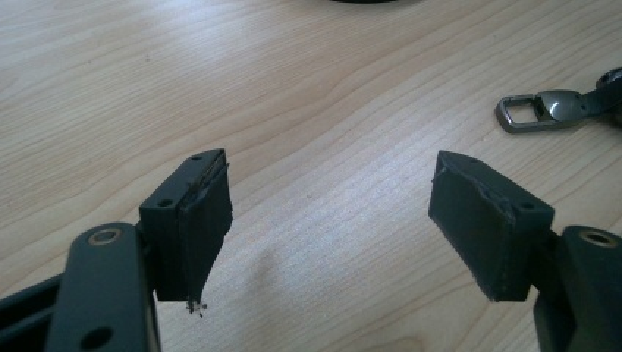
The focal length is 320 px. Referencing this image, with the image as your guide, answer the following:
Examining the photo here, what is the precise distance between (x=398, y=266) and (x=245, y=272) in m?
0.066

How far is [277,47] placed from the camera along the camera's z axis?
201 millimetres

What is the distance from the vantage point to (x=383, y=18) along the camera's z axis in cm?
21.3

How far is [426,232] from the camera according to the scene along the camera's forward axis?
5.70 inches

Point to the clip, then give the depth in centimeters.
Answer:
(542, 110), 16.9 centimeters

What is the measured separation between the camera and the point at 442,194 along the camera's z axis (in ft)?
0.326

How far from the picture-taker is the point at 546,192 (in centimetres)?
15.3

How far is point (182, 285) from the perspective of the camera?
0.076m

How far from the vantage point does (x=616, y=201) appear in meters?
0.150

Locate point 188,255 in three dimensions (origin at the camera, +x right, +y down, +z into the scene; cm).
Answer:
(-2.9, 1.9, 7.6)

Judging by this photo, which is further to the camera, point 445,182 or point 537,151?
point 537,151

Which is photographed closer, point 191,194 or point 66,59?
point 191,194

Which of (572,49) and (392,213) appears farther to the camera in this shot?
(572,49)

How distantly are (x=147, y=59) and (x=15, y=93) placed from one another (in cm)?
7.7

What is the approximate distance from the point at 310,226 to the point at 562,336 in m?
0.100

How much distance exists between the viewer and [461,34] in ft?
0.672

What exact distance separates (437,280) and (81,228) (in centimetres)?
16.4

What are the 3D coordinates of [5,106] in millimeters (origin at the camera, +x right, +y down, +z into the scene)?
(-176, -40, 182)
